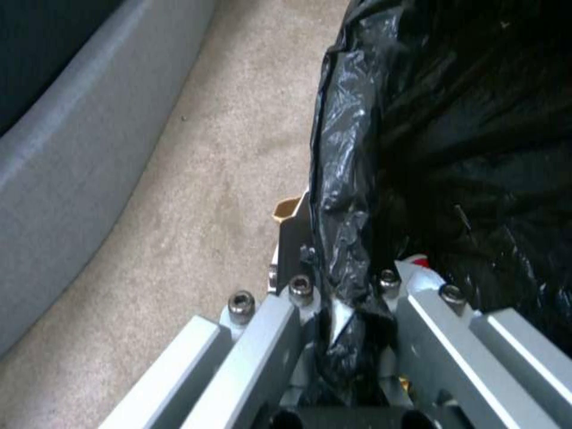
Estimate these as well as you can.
From the camera's viewpoint, is the spot at (234, 116) closer in than the spot at (98, 262)? nope
The spot at (258, 68): more than 100 cm from the lens or not? nope
How far does the camera sit from the spot at (198, 307)? Round it. The range from the camera to the spot at (198, 307) is 45 cm.
Quick check: how far is the spot at (258, 68) from the spot at (198, 307)? Round it. The segment joining the spot at (258, 68) and the spot at (198, 307) has a length of 44 cm.
Give the 3D distance separating the spot at (118, 24) and the spot at (140, 148). Round it. The spot at (140, 148) lies at a distance from the spot at (118, 24) of about 16 cm.
Say the depth of the spot at (140, 148). Round it. The spot at (140, 148) lies at roughly 55 cm from the camera.
